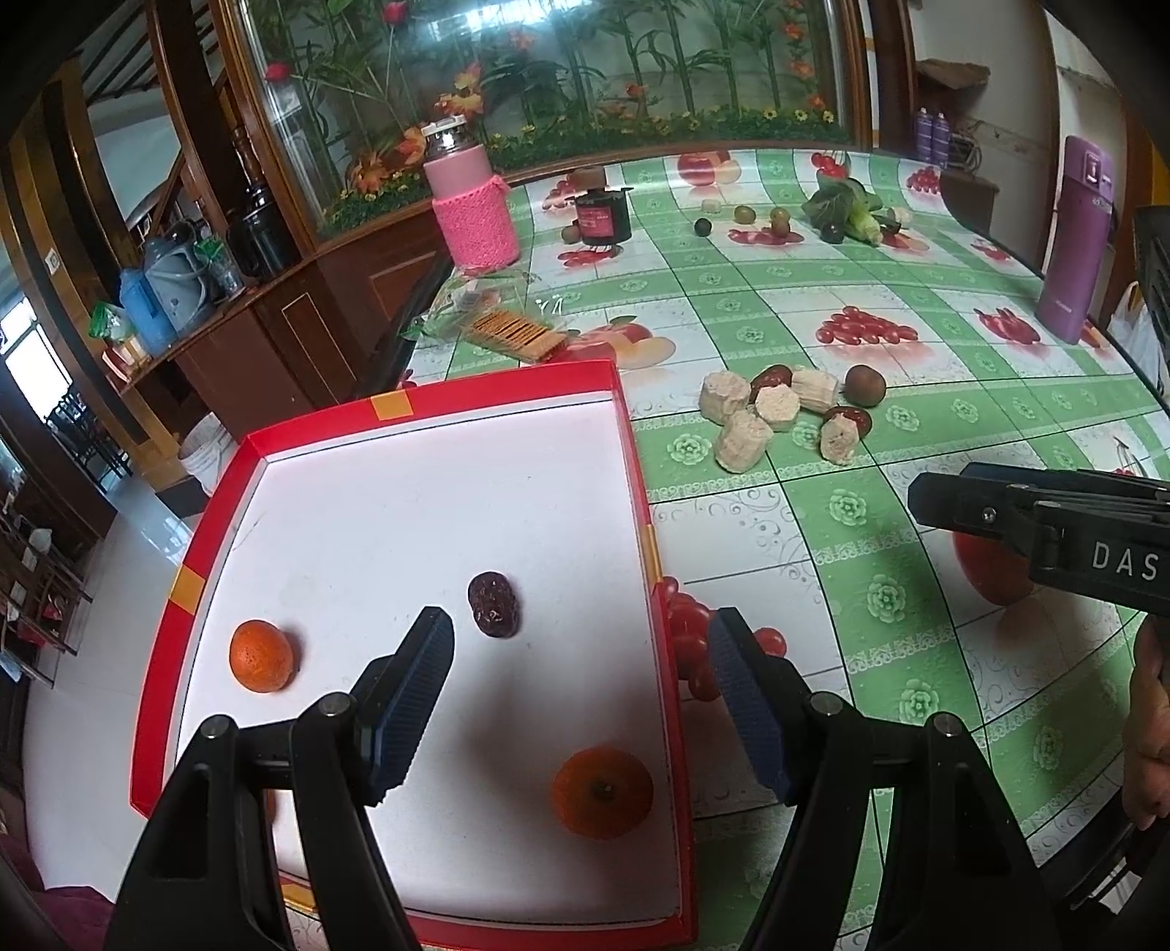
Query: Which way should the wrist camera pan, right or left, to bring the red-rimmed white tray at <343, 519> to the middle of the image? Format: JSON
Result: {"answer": "left"}
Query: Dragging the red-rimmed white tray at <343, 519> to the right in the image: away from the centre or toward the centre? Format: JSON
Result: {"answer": "toward the centre"}
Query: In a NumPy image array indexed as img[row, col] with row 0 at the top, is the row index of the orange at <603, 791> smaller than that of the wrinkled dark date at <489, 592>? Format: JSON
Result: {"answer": "no"}
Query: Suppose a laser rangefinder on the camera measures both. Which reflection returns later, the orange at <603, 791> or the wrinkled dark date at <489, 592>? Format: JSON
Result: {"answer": "the wrinkled dark date"}
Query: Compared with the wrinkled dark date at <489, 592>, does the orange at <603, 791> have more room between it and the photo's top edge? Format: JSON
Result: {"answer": "yes"}
